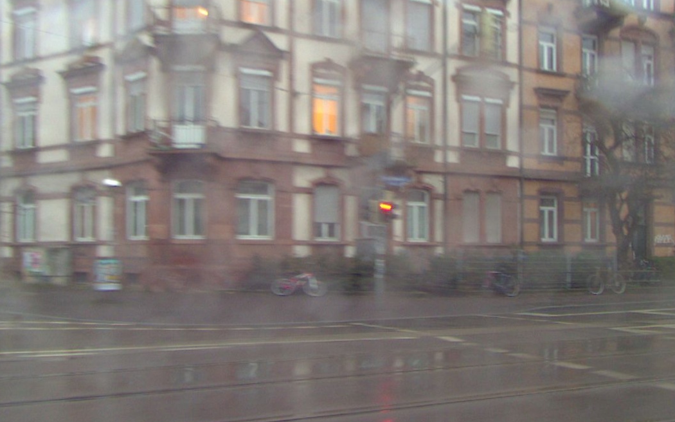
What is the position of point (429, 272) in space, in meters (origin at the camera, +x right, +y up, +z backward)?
(3.24, -2.12, -22.80)

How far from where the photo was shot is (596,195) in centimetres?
3041

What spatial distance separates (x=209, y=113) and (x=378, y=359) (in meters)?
10.0

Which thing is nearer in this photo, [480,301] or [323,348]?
[323,348]

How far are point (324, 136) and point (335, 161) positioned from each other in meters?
0.97

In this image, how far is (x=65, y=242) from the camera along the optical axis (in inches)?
946

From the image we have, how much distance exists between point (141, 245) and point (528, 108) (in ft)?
57.3

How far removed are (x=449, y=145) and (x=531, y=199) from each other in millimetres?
4850

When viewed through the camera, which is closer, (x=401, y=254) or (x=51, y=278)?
(x=401, y=254)

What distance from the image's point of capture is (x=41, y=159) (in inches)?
982

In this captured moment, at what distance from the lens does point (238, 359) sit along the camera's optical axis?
29.3 ft

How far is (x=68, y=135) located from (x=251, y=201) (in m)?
8.20

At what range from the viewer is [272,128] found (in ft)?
73.9

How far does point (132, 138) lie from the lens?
2250 cm

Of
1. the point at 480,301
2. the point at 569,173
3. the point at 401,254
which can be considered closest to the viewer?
the point at 480,301

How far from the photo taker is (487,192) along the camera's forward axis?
2735 centimetres

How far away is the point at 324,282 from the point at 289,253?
235cm

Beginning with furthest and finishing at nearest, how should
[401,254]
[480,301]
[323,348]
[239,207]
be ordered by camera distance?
[239,207], [401,254], [480,301], [323,348]

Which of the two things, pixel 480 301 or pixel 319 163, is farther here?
pixel 319 163

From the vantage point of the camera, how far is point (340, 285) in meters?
20.8

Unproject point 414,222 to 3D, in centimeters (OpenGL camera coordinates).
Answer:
(306, -48, -2581)

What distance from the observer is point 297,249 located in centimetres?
2305

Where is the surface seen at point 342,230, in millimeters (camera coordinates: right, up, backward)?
(136, -722, -23892)
